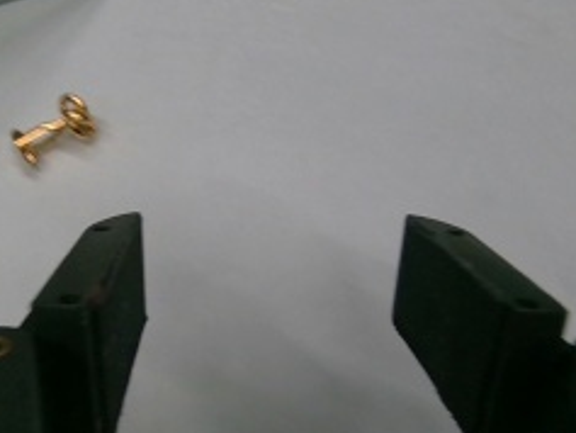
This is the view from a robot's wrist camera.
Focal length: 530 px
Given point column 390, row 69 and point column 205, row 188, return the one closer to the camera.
Point column 205, row 188

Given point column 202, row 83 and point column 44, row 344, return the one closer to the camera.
Point column 44, row 344

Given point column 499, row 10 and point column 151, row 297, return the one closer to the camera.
Point column 151, row 297

